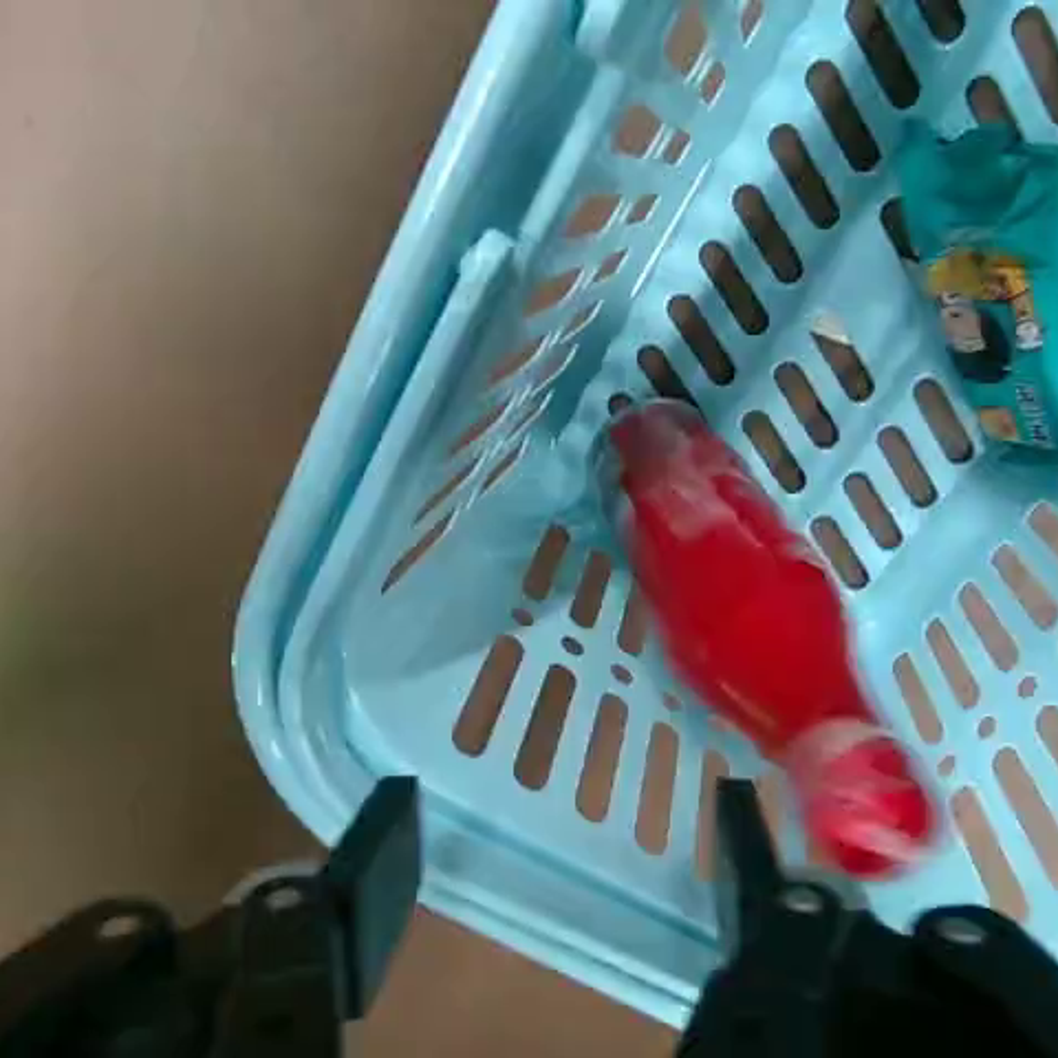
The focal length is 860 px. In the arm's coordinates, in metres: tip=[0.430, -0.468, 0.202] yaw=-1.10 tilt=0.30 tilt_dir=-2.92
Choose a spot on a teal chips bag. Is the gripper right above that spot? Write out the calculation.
Teal chips bag: pixel (999, 221)
Where the gripper would land: (627, 531)
Gap right in the image ≈ 0.109 m
Gap up in the image ≈ 0.093 m
Image right, in the arm's axes = (cos(yaw), sin(yaw)) = (cos(-1.10), sin(-1.10)) = (0.454, -0.891)
Image up, in the arm's axes = (-sin(yaw), cos(yaw)) = (0.891, 0.454)
Move = gap right * image right + gap up * image up = 0.109 * (0.454, -0.891) + 0.093 * (0.891, 0.454) = (0.132, -0.055) m
Goal = tip + move = (0.430, -0.468) + (0.132, -0.055) = (0.562, -0.523) m
Distance to move = sqrt(0.132^2 + (-0.055)^2) = 0.143 m
Lined up (within 0.02 m)? 0.143 >= 0.02, so no
